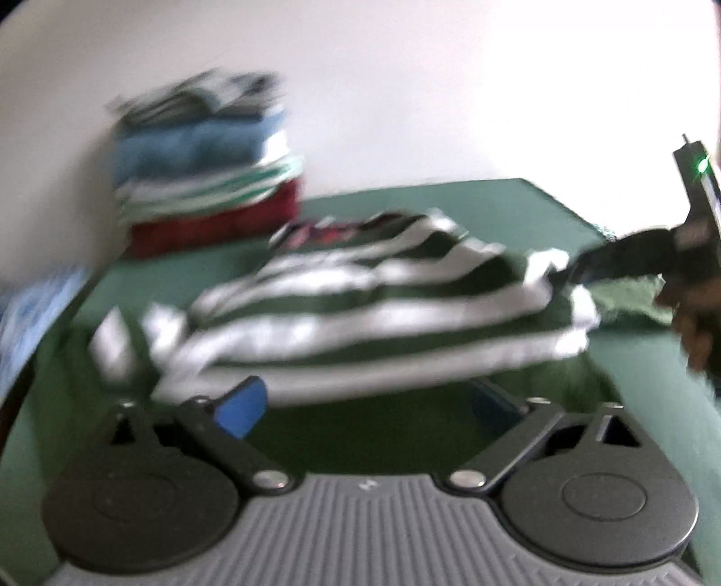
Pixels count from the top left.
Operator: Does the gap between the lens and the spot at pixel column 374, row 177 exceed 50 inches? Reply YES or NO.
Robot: NO
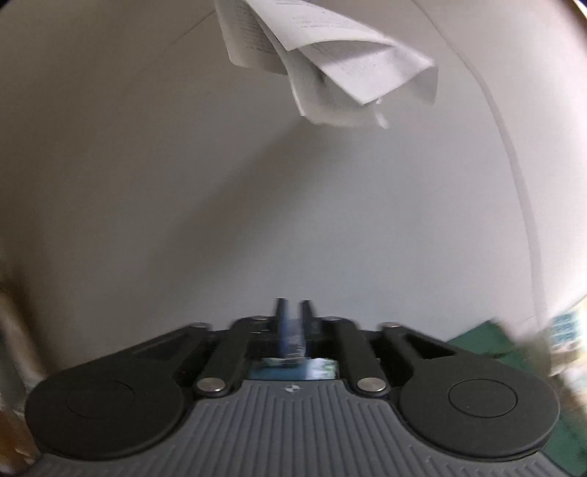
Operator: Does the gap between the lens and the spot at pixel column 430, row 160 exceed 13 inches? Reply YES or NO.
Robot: YES
